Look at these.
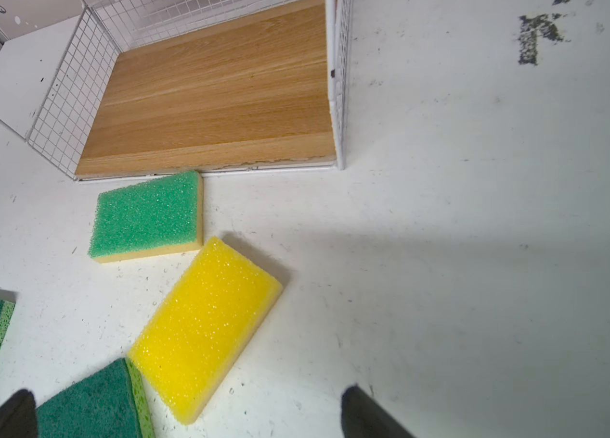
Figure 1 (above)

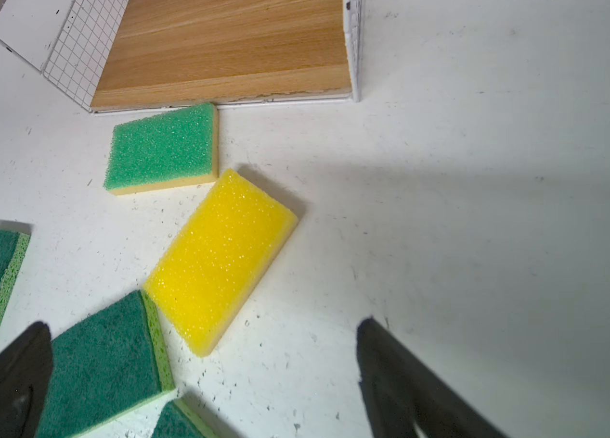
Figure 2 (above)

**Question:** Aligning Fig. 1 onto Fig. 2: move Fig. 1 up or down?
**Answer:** up

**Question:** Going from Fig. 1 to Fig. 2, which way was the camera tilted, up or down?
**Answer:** down

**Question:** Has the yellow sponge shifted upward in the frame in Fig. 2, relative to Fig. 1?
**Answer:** yes

